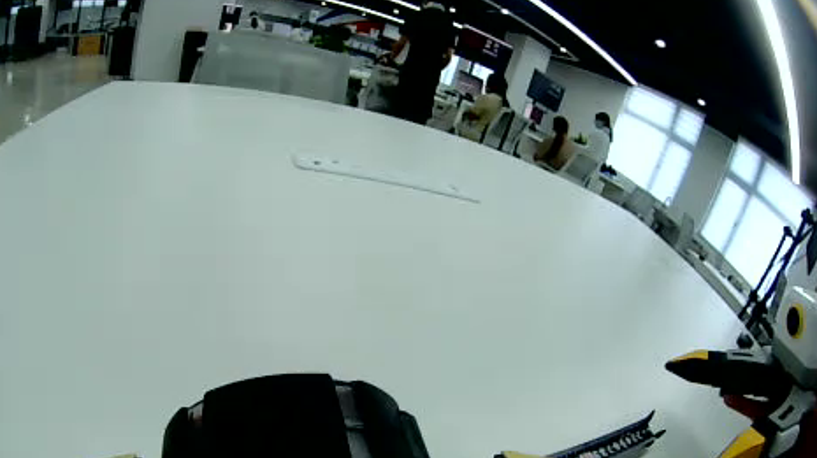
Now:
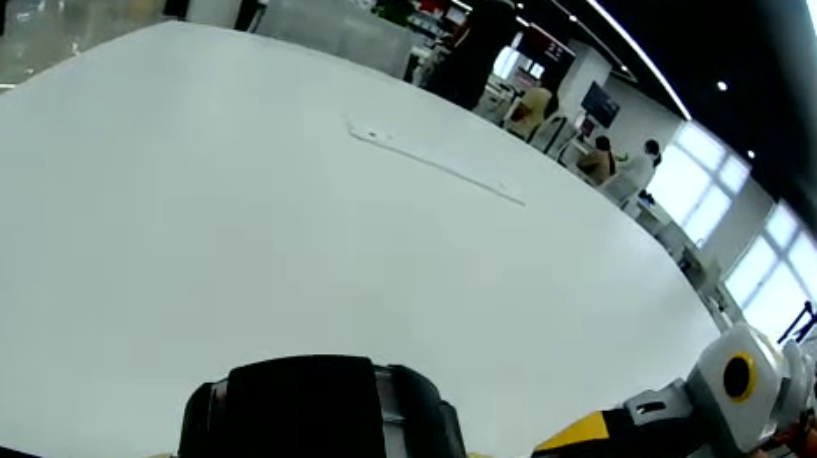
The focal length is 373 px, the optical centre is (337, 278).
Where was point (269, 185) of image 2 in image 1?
[226, 227]
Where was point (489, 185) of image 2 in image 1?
[444, 190]
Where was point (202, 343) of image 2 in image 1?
[180, 387]
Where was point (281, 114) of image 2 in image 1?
[231, 157]
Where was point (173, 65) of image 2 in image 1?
[120, 125]
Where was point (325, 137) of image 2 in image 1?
[276, 173]
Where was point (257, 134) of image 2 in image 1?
[209, 180]
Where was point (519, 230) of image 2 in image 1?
[481, 229]
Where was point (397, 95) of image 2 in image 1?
[345, 121]
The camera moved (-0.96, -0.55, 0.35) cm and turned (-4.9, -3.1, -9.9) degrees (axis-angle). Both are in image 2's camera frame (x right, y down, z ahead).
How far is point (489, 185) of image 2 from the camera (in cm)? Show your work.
In image 1: (444, 190)
Lens distortion: too large to triangulate
Depth by eye ≈ 46.4 cm
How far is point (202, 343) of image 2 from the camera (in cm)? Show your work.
In image 1: (180, 387)
Lens distortion: too large to triangulate
Depth by eye ≈ 17.1 cm
